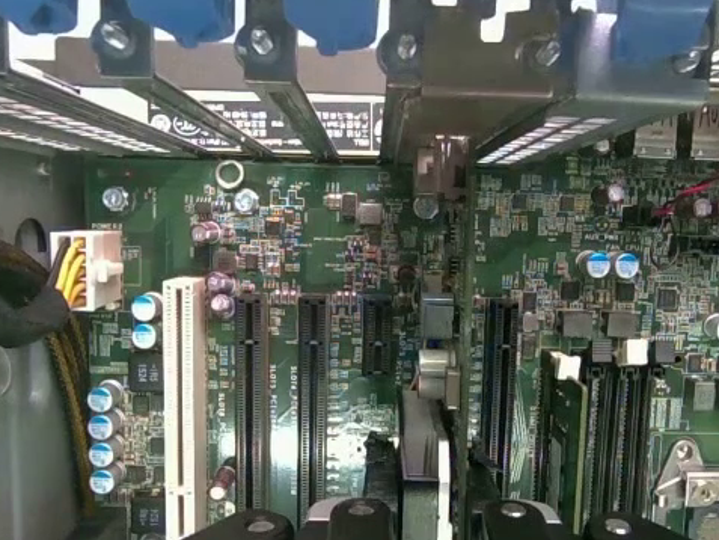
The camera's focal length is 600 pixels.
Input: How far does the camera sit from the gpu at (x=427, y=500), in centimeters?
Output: 13.1 centimeters
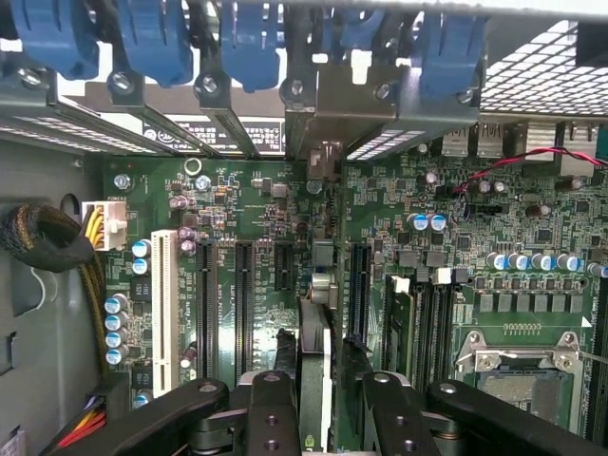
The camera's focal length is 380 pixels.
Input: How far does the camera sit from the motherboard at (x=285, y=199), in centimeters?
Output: 19.9 centimeters
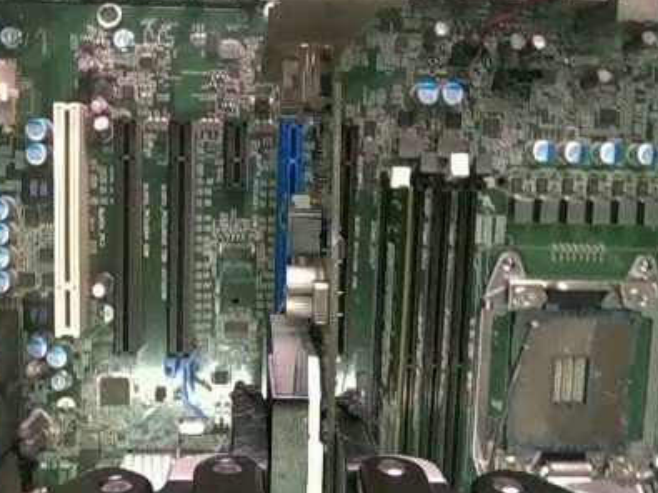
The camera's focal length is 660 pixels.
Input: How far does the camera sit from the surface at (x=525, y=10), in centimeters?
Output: 25.1 centimeters
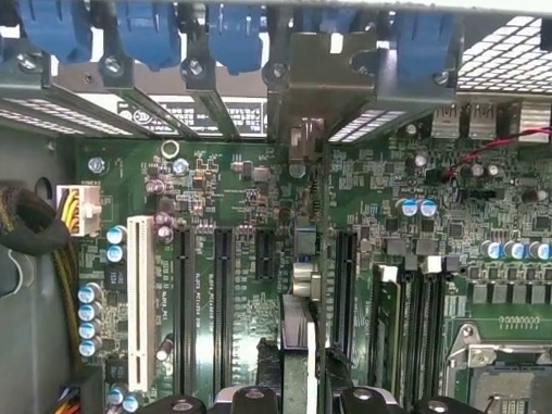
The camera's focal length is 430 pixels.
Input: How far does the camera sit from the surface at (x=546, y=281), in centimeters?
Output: 22.1 centimeters
